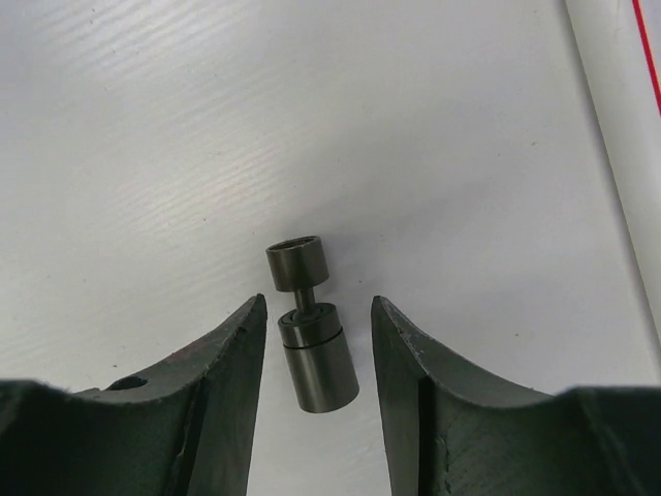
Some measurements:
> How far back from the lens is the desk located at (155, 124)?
17.0 centimetres
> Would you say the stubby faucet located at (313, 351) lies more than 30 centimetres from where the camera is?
No
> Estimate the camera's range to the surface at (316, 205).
17.8 centimetres
